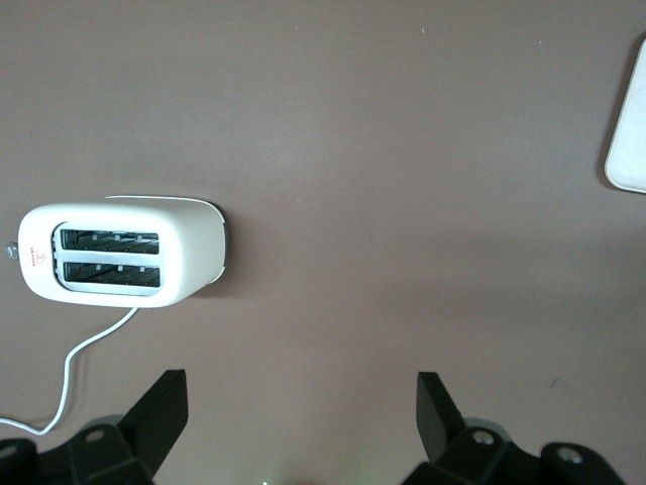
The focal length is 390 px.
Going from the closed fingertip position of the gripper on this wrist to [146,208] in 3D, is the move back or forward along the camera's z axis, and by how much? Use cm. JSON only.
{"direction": "forward", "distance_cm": 31.2}

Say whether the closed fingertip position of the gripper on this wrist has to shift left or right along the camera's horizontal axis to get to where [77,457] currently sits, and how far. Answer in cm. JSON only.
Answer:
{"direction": "left", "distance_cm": 5.3}

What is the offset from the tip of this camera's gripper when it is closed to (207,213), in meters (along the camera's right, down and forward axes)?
(-0.163, -0.111, 0.405)

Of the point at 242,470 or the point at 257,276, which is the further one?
the point at 242,470

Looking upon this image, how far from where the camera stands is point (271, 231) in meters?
0.619

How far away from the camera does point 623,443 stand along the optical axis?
0.625 m

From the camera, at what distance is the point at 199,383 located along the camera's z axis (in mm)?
672

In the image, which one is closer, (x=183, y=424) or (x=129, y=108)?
(x=183, y=424)

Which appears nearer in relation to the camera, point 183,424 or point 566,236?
point 183,424

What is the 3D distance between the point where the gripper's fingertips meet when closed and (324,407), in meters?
0.538

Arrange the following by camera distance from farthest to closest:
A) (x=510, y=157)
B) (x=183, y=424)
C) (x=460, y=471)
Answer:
(x=510, y=157) > (x=183, y=424) > (x=460, y=471)

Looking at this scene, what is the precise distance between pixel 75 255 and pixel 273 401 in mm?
382

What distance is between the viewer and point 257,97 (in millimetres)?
588

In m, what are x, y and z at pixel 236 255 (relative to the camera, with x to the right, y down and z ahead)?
(-0.144, 0.013, 0.630)

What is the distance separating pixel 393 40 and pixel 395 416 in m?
0.587

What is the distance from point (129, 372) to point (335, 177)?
1.612ft

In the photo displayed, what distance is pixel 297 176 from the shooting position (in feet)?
1.974

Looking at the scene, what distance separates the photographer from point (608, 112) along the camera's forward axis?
55.1 centimetres

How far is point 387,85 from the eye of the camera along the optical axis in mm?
569

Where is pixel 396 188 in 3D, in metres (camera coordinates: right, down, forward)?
(0.106, -0.088, 0.592)

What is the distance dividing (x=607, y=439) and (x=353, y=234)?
0.526 meters

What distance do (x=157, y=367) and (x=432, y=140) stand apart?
58.6cm

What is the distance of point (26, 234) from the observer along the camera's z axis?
47.6cm

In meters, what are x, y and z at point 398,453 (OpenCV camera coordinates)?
(0.122, 0.351, 0.661)

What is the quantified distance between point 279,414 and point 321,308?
205mm

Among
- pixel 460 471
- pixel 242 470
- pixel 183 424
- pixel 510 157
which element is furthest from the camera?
pixel 242 470

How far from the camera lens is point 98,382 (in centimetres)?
68.9
